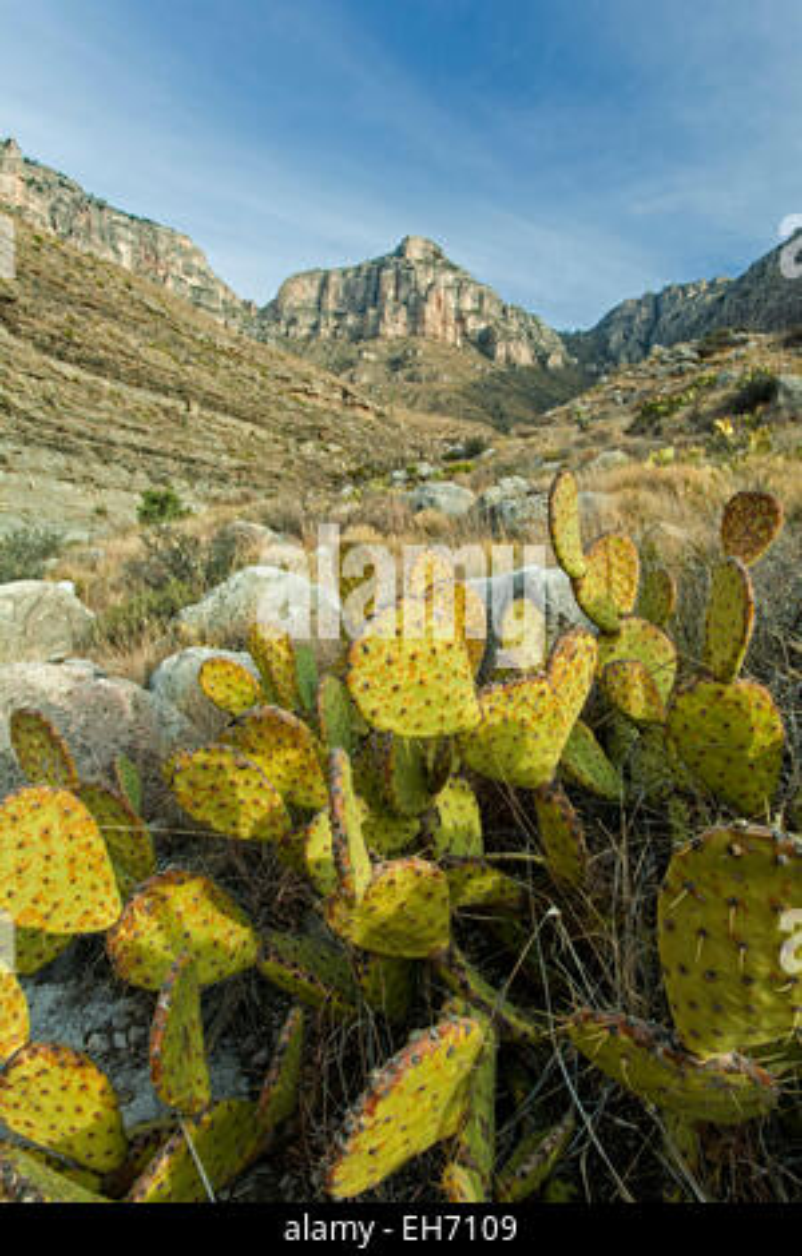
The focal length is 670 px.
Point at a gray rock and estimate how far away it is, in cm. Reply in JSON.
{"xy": [260, 602], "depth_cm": 307.1}
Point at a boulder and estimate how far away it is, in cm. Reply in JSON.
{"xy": [188, 685], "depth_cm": 240.4}
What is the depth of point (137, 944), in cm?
117.4
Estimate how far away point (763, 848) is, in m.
0.89
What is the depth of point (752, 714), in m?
1.28
